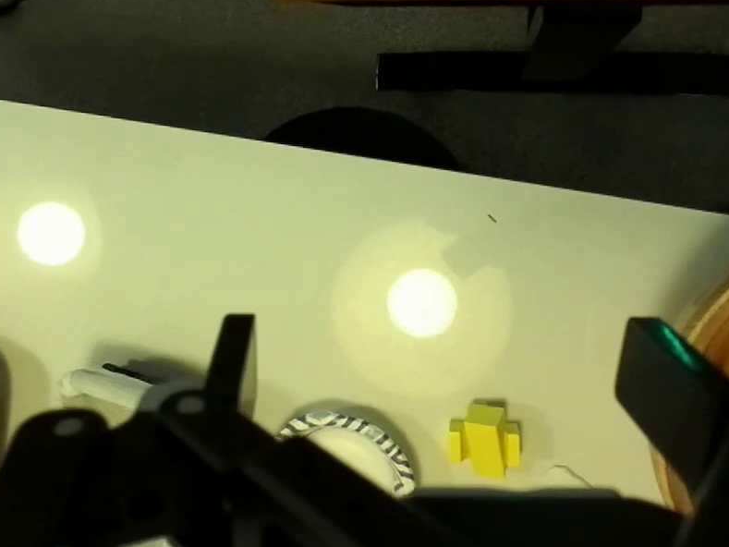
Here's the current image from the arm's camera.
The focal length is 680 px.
Is point (563, 466) nearer the camera than point (456, 153) is? Format: JSON
Answer:
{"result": true}
What's farther from the viewpoint: the basket at (106, 388) or point (714, 327)? Format: JSON
Answer:
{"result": "basket at (106, 388)"}
camera to the block at (485, 440) distance pls
Report lengths in meters. Format: JSON
Answer:
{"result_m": 0.602}
Seen from the camera, which is farther off, point (362, 28) or the white bench at (247, 223)? Format: JSON
Answer:
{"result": "point (362, 28)"}
What's the z-distance of point (691, 331) from the camera (meters)? Format: JSON
Answer:
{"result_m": 0.466}
Report the depth value at point (147, 343). Report lengths in meters. Format: JSON
Answer:
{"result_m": 0.675}
Camera-to-point (44, 271) range (meters)? Format: JSON
Answer:
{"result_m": 0.683}
